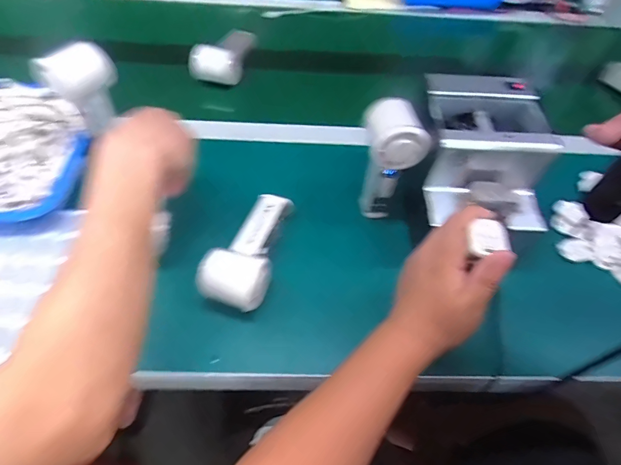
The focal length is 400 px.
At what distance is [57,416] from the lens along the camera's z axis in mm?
259

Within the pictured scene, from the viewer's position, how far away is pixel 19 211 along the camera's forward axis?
1.575 ft

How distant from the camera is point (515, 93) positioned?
43.5 centimetres

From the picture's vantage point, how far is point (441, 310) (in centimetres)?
31.8

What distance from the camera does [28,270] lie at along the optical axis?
45.0 cm

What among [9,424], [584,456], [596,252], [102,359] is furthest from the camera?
[584,456]

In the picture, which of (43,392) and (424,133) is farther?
(424,133)

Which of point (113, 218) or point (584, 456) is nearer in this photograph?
point (113, 218)

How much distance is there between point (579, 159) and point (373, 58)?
0.377 metres

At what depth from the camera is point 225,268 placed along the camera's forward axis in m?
0.419

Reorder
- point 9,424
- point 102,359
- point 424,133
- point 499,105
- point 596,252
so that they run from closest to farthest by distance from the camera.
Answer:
point 9,424 < point 102,359 < point 424,133 < point 499,105 < point 596,252

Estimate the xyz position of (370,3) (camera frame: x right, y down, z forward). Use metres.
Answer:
(0.147, -0.557, 0.968)

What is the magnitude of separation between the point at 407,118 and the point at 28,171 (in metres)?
0.474

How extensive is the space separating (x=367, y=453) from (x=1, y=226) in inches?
18.74

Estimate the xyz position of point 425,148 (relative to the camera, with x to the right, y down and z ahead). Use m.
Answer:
(0.118, -0.087, 0.410)

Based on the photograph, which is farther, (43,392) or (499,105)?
(499,105)

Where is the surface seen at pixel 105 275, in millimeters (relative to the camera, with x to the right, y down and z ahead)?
(-155, 33, 301)

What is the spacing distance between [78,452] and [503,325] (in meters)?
0.427

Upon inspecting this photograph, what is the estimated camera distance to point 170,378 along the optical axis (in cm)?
39.6

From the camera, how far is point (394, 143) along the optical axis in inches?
16.32

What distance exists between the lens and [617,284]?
1.542 feet

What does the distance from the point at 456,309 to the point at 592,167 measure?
15.02 inches

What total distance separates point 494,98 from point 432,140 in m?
0.105
